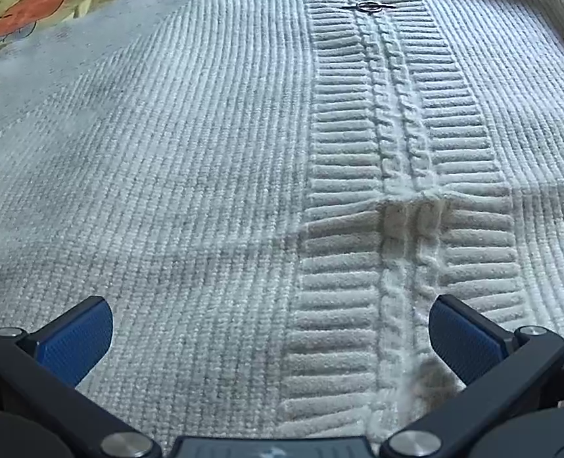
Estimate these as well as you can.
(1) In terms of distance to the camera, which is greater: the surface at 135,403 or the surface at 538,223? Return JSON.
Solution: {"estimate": "surface at 538,223"}
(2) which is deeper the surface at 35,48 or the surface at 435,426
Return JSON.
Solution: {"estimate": "surface at 35,48"}
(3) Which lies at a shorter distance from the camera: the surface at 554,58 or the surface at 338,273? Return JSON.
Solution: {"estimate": "surface at 338,273"}
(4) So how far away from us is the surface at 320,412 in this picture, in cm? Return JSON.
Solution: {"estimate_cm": 15.7}
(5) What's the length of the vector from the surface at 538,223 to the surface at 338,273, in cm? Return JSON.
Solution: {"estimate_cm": 8.9}
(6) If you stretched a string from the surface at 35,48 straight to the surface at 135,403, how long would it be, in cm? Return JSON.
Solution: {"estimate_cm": 32.3}
